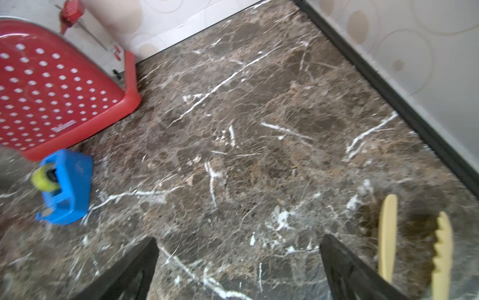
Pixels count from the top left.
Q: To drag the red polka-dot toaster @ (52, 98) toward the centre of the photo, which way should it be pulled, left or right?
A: Right
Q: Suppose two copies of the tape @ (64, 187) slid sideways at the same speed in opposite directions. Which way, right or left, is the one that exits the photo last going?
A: Right
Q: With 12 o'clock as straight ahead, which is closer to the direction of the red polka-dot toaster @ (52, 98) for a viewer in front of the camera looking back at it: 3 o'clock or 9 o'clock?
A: 3 o'clock
